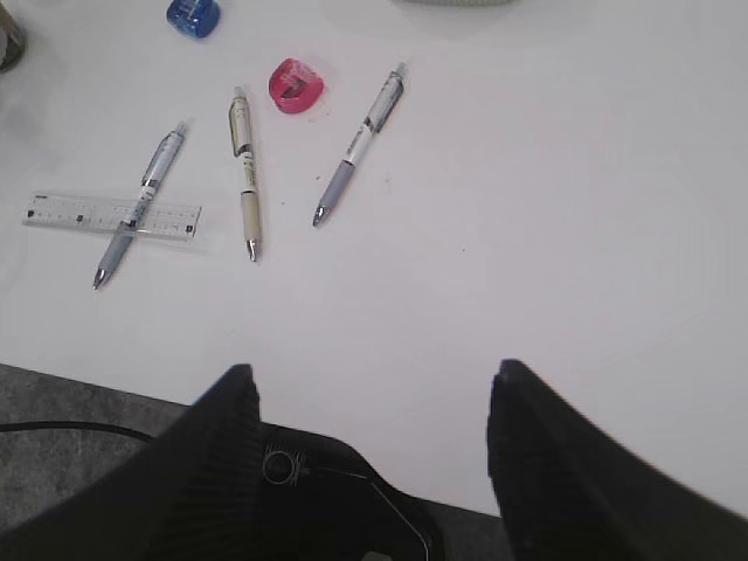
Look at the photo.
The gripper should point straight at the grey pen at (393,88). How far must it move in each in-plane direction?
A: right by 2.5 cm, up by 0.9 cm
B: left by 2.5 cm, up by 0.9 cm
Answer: A
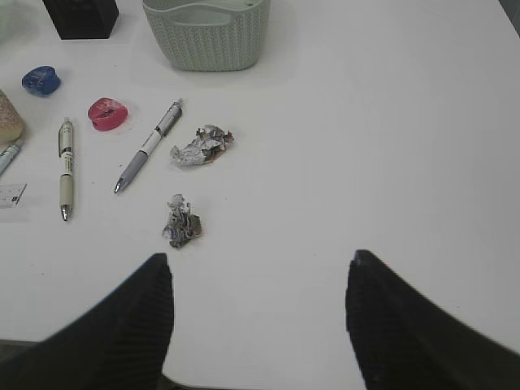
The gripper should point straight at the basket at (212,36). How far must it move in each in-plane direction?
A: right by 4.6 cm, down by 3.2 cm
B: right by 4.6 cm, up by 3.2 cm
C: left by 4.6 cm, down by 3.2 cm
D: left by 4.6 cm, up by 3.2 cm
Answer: D
